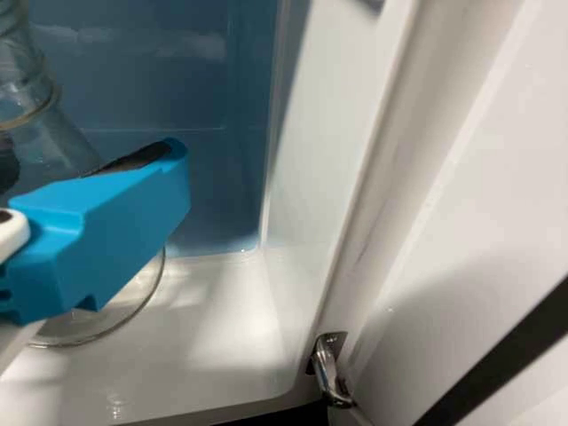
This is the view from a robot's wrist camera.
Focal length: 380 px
What's the z-distance of the metal hinge near (323,368) from the camera? Answer in a sentence. I'd estimate 5.9 inches.
farther from camera: the surface at (375,169) or the surface at (221,36)? Tell me briefly. Looks like the surface at (221,36).
How far is the surface at (294,345) beyond the surface at (378,155) as seen from the camera? Tell me briefly. Roughly 3.0 inches farther from the camera.
Who is nearer to the camera, the surface at (383,358) or the surface at (20,371)? Answer in a sentence. That's the surface at (383,358).
distance from camera to the surface at (556,358)? Answer in a sentence. The depth is 2.9 inches.
how far the surface at (221,36) from the metal hinge near (323,368)
Tell me briefly. Just about 8.7 inches.
